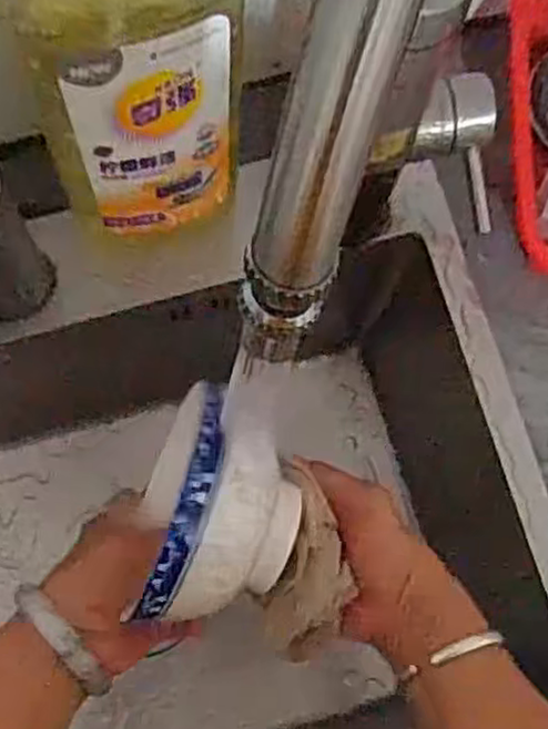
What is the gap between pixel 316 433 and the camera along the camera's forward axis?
68.9 centimetres

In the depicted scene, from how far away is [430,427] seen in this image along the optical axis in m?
0.683

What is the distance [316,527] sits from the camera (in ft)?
1.295

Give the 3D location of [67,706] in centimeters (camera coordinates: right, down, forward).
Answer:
(-10.7, 17.5, 36.8)

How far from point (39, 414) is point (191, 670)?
0.258m

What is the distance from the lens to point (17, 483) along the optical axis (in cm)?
67.0

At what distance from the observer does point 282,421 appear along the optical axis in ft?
2.252

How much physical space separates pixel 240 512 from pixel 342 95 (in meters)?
0.210

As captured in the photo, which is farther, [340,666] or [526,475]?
[340,666]

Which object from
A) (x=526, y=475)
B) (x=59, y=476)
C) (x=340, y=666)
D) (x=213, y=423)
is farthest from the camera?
(x=59, y=476)

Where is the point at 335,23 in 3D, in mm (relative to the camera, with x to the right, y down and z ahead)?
(12, -65, 170)

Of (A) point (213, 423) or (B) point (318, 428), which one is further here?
(B) point (318, 428)

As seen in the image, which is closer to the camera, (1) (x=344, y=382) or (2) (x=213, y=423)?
(2) (x=213, y=423)

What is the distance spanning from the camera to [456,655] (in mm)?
383

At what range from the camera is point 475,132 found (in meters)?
0.455

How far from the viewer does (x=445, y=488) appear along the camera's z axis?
2.181ft

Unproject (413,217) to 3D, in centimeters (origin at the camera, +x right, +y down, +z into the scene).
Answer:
(9.2, -9.2, 53.6)

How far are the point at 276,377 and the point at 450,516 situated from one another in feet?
0.642

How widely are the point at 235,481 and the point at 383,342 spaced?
37.5 centimetres

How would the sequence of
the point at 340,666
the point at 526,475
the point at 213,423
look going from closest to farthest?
the point at 213,423 → the point at 526,475 → the point at 340,666

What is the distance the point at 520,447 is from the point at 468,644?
0.523ft

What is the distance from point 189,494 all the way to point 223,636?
343 mm

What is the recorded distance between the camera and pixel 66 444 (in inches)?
26.64
